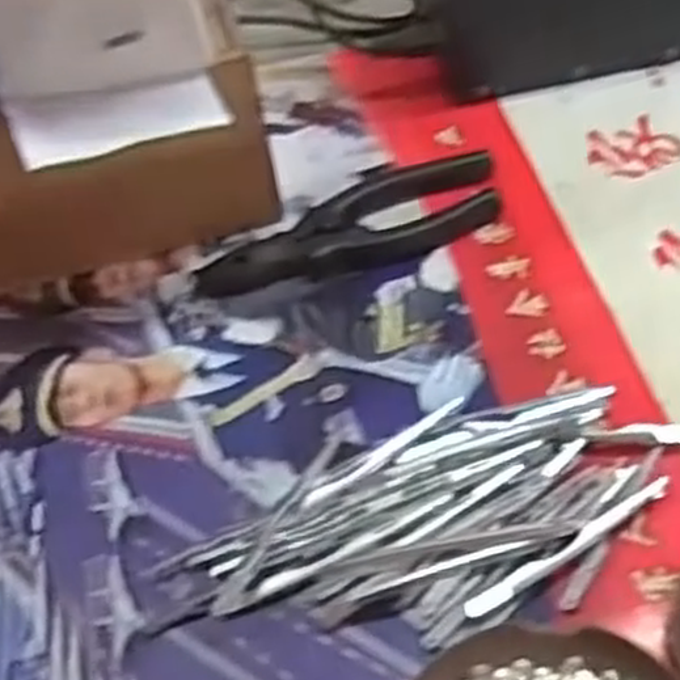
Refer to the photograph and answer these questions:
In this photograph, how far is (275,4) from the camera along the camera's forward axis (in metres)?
0.710

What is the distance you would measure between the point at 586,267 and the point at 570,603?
7.74 inches

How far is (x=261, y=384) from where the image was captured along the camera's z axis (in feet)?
1.619

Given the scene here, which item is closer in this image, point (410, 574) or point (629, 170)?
point (410, 574)

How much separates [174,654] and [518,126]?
14.22 inches

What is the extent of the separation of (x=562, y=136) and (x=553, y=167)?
29 millimetres

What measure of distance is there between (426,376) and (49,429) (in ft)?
0.570

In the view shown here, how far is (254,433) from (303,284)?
0.092 meters

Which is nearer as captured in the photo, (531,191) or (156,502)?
(156,502)

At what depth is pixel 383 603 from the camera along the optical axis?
0.399 meters

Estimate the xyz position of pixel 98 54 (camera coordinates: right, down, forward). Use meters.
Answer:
(-0.099, -0.118, 0.473)

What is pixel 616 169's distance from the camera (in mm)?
573

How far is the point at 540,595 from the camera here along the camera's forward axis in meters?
0.392

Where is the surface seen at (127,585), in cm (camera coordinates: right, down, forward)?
(-8.5, 10.0, 42.7)

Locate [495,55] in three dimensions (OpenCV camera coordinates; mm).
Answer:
(93, -164, 619)

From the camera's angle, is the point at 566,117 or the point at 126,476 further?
the point at 566,117

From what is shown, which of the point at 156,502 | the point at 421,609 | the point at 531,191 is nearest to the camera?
the point at 421,609

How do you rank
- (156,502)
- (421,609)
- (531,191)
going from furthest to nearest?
(531,191), (156,502), (421,609)

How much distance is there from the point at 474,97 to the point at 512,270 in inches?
5.81

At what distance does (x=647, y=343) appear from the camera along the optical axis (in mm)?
484

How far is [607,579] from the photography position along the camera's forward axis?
397 millimetres

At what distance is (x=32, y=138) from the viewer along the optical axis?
472 mm

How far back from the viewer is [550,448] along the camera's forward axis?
432 millimetres
